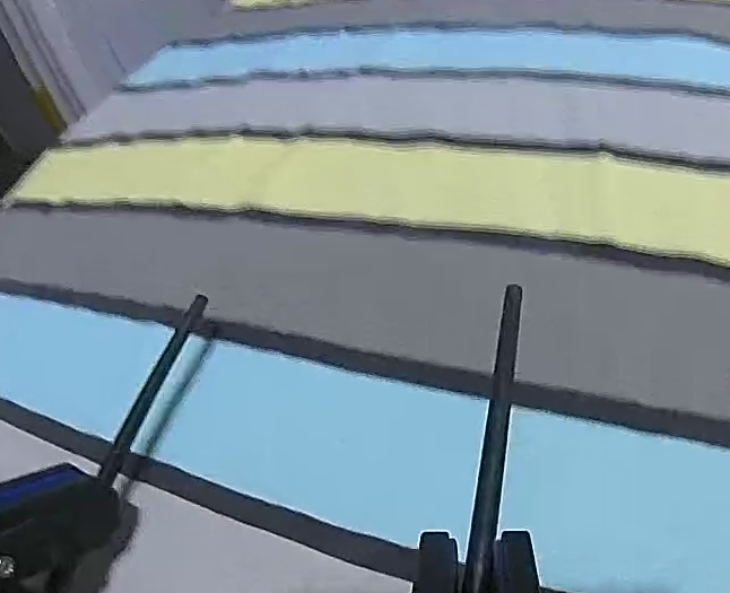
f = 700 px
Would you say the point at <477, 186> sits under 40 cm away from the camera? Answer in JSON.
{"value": true}
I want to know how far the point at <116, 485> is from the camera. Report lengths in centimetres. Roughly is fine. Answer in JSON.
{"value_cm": 19}
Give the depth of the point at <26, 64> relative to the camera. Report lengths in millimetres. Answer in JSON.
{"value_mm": 1225}
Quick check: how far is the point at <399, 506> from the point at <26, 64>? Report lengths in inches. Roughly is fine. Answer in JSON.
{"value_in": 54}
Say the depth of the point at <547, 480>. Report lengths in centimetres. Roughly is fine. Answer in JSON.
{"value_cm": 15}
